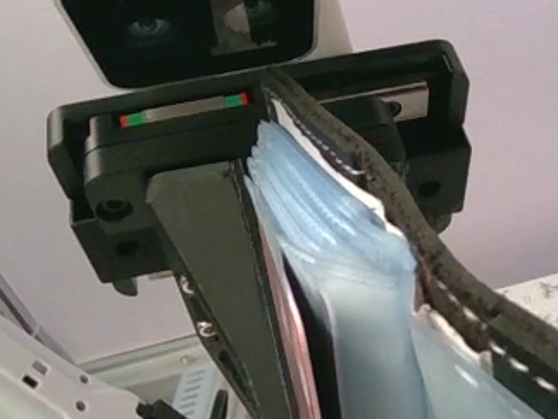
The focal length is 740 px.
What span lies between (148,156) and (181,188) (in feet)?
0.04

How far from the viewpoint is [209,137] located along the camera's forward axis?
0.17m

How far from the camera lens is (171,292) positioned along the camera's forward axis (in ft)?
2.47

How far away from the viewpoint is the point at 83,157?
0.18m

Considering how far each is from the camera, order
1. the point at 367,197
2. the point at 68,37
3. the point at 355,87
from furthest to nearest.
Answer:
1. the point at 68,37
2. the point at 355,87
3. the point at 367,197

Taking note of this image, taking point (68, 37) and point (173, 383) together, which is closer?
point (68, 37)

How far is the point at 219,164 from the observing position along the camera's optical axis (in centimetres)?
16.4

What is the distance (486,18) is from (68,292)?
48.0 centimetres

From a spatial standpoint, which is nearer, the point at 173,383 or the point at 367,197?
the point at 367,197

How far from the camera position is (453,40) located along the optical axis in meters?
0.59

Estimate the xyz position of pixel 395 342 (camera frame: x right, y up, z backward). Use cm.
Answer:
(1.5, -1.8, -9.6)

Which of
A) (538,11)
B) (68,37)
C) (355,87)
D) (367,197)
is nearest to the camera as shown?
(367,197)

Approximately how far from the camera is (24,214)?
72.6 centimetres

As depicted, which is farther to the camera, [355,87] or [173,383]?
[173,383]

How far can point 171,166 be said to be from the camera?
166mm

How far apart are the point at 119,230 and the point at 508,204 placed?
1.747 ft

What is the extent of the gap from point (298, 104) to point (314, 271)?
42 mm

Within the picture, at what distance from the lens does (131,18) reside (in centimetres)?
12.9

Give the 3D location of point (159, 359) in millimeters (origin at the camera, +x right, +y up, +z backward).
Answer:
(-122, -155, -763)

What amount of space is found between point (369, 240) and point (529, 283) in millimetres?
584

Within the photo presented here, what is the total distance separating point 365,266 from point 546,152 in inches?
22.52

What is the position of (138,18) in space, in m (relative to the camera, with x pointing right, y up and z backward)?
(-0.023, 0.031, -0.129)

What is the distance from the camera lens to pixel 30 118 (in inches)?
26.60
